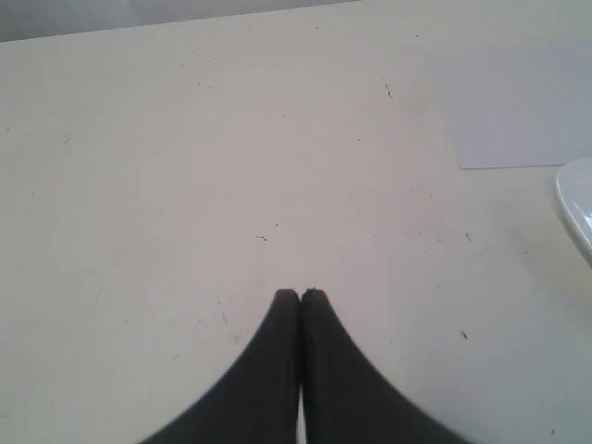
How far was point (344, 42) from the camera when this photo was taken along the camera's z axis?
0.549 meters

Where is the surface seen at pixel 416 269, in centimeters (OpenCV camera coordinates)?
(7.5, 4.2, 28.1)

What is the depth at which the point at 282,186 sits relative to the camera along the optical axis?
0.356m

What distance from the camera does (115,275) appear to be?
306mm

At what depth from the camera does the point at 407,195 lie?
13.05 inches

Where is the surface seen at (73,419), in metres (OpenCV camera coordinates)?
(-0.113, 0.112, 0.236)

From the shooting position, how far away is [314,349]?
8.7 cm

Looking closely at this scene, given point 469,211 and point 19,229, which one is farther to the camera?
point 19,229

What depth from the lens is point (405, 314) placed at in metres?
0.258

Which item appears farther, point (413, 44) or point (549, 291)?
point (413, 44)

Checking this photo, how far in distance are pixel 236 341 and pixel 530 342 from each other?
0.511 feet

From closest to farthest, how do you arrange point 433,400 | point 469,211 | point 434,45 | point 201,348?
point 433,400 → point 201,348 → point 469,211 → point 434,45

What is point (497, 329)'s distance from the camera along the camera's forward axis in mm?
245

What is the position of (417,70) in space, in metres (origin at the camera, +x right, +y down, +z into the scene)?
(0.127, -0.135, 0.473)

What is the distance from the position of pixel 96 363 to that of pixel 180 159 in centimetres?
19.2

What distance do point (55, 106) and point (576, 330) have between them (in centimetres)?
52.0

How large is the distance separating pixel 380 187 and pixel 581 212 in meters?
0.128

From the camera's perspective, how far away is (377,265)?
28.6 centimetres

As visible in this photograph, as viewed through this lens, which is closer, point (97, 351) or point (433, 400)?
point (433, 400)

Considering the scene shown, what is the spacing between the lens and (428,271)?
0.278m

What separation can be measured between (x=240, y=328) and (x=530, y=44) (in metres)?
0.429

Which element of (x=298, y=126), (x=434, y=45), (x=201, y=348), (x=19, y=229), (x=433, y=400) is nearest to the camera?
(x=433, y=400)

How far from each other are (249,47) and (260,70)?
69 millimetres
